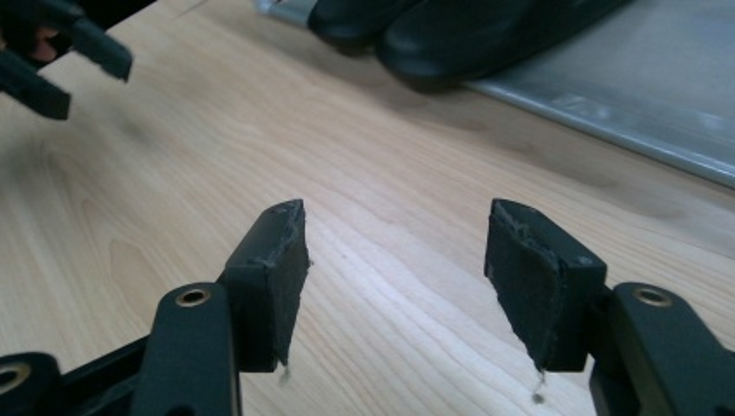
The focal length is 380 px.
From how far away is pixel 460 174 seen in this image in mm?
234

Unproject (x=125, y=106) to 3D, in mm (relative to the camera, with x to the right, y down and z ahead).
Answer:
(-227, -97, 353)

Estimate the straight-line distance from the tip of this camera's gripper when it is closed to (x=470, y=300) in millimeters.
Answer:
95

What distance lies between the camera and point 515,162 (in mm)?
231

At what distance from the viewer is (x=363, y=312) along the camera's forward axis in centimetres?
19.6

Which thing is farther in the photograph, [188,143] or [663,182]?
[188,143]

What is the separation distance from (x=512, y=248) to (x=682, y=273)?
5.77 inches

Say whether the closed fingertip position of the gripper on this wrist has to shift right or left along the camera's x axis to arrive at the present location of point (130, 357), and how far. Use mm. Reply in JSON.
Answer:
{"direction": "left", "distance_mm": 51}

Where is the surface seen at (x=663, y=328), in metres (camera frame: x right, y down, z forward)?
(0.048, 0.019, 0.060)

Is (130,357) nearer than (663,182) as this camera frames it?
Yes

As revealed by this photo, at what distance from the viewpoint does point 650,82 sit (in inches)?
9.49

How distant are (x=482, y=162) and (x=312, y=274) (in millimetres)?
125

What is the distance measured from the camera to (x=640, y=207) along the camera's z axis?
0.199 meters

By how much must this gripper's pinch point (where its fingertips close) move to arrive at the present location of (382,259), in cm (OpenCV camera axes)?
(0.0, 2.0, 9.9)

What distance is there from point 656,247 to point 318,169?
0.198 metres

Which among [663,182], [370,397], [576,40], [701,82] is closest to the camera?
[370,397]

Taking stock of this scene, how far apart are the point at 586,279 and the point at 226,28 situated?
43.6 centimetres

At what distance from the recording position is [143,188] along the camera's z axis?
284mm

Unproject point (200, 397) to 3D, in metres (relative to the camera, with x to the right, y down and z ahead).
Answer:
(-0.022, 0.025, 0.049)

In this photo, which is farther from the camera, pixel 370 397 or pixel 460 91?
pixel 460 91

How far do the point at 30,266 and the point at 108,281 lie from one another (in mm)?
73

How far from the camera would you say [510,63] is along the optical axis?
275mm

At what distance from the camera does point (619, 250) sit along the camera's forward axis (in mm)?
188

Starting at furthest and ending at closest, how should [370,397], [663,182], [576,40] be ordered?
[576,40] → [663,182] → [370,397]

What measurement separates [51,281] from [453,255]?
26.3 centimetres

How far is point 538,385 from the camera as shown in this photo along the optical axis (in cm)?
16.2

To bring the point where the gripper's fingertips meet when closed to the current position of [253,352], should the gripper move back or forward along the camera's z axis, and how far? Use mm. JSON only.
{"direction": "back", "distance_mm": 38}
